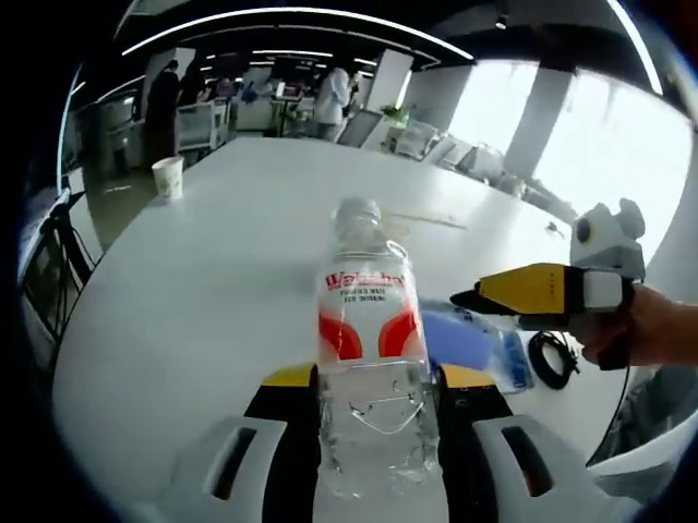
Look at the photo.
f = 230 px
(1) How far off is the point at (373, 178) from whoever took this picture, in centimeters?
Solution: roughly 63.1 centimeters
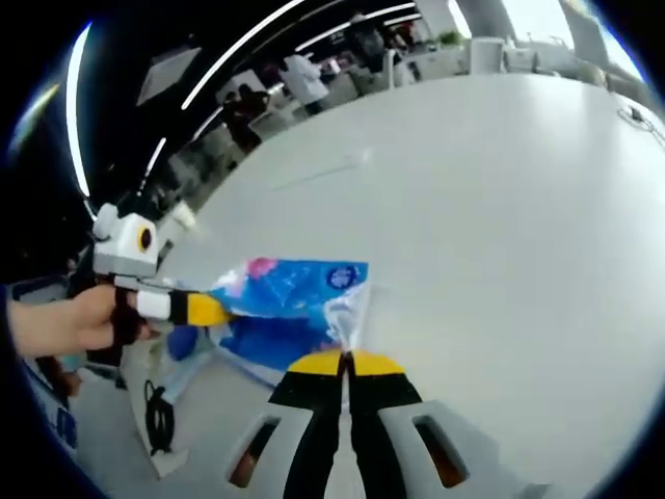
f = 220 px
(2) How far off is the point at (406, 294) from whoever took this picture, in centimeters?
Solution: roughly 15.3 centimeters
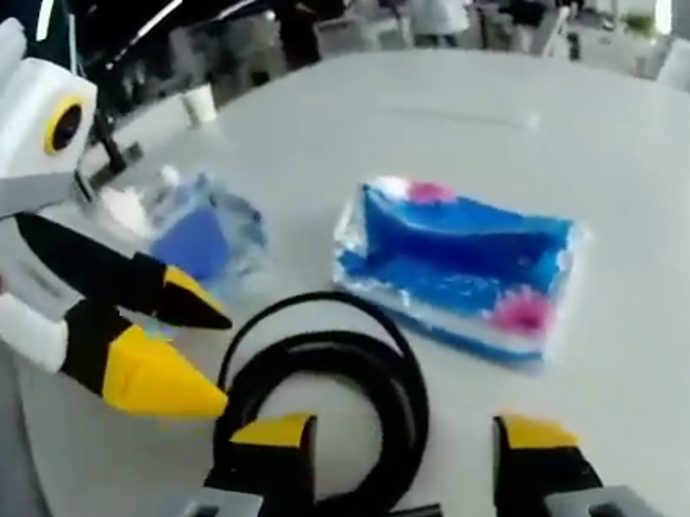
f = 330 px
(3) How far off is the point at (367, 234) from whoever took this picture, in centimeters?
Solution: roughly 20.4 centimeters
